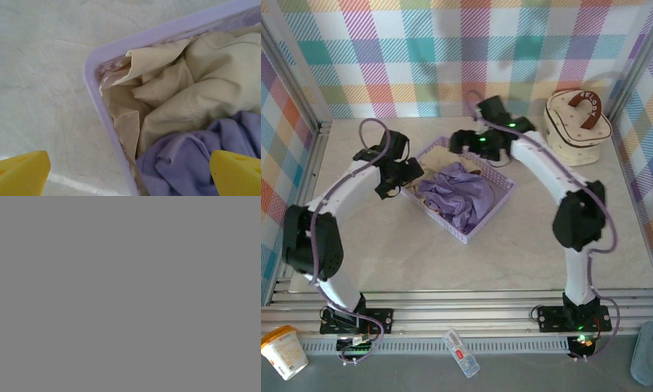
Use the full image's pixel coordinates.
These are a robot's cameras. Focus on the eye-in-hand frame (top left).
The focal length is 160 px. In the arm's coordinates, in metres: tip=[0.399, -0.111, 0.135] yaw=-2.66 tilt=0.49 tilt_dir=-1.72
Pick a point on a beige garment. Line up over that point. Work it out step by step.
Beige garment: at (191, 94)
Spot straight below the gripper: (117, 142)
Error right in the picture: about 0.068 m
Error up in the picture: about 0.035 m
Picture right, in the arm's axes = (cos(yaw), sin(yaw)) = (cos(-2.66), sin(-2.66)) = (-0.886, -0.463)
Picture up, in the arm's axes = (-sin(yaw), cos(yaw)) = (0.463, -0.886)
Move = error right * picture right + error up * picture up = 0.068 * (-0.886, -0.463) + 0.035 * (0.463, -0.886) = (-0.044, -0.062) m
New position = tip + move = (0.399, -0.111) + (-0.044, -0.062) = (0.355, -0.173) m
Length of the move = sqrt((-0.044)^2 + (-0.062)^2) = 0.076 m
Lined up before the move (within 0.02 m)? 0.076 >= 0.02, so no
